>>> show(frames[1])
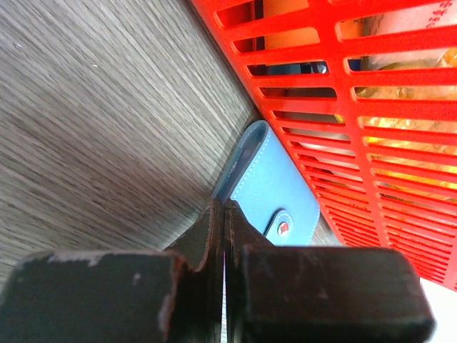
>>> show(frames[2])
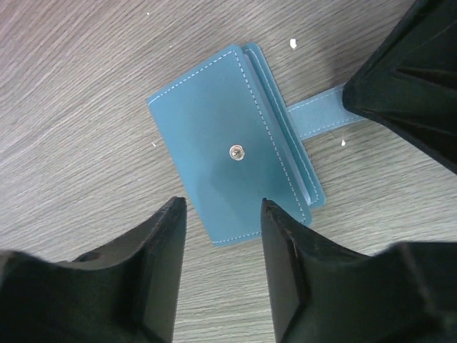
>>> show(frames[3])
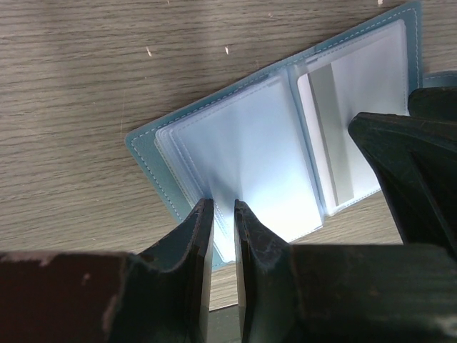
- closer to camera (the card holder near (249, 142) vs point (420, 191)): point (420, 191)
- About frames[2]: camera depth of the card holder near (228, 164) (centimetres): 16.3
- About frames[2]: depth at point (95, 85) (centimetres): 20.8
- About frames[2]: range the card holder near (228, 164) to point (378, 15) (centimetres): 10.7
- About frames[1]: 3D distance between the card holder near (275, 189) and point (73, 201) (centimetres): 11.8
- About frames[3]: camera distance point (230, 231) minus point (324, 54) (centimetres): 3.0
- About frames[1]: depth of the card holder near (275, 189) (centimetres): 18.2
